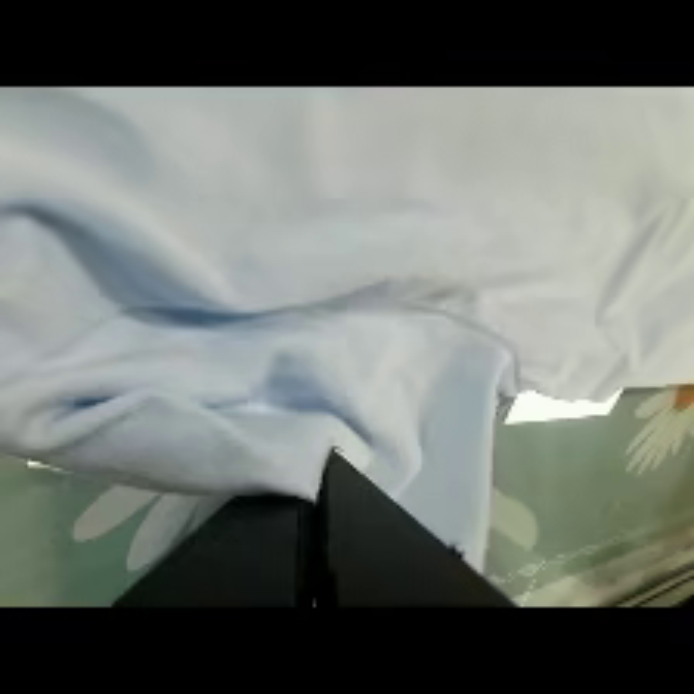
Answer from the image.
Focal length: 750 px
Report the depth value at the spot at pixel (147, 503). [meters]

0.198m.

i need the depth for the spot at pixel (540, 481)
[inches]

13.8in.

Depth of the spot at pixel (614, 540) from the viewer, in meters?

0.456m.

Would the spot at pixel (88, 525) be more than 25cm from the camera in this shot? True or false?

False.

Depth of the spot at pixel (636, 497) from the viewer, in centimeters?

44.5cm.

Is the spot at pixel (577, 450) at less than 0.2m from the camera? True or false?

False.

